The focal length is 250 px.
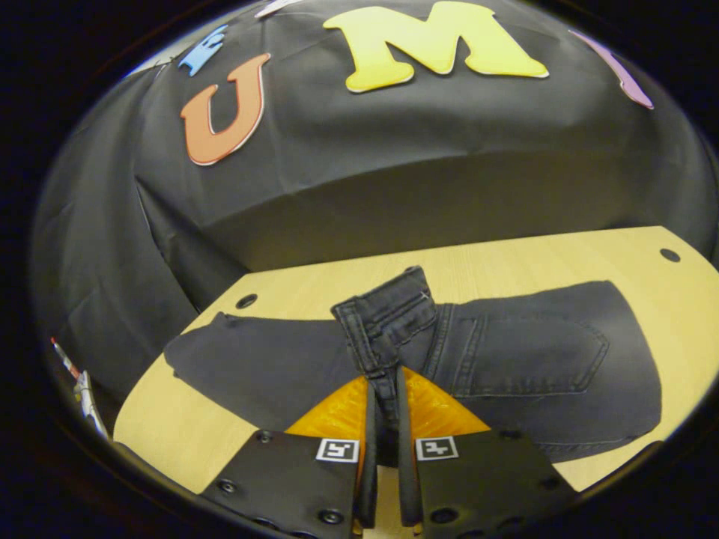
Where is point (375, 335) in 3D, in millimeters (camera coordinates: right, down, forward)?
(9, 40, 128)

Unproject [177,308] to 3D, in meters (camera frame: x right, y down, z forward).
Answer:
(-0.627, 0.131, 0.663)

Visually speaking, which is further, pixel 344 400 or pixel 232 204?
pixel 232 204

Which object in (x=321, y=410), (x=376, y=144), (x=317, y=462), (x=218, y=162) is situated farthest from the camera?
(x=218, y=162)

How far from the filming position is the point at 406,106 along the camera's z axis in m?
0.30

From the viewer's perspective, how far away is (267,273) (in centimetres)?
60.8

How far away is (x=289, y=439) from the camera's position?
62 mm

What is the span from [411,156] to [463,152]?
0.09 m

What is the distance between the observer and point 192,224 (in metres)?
0.55

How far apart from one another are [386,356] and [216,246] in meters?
0.64

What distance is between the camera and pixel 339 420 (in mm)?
82

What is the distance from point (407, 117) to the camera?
0.32m

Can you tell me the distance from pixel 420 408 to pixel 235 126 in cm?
60.9

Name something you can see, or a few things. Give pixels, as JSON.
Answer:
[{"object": "lifted waistband", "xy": [383, 314]}, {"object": "wooden desk", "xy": [682, 314]}]

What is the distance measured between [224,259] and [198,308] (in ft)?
0.80

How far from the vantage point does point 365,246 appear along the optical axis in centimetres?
50.9

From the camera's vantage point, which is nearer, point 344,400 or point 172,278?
point 344,400

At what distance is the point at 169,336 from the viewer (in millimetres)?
681
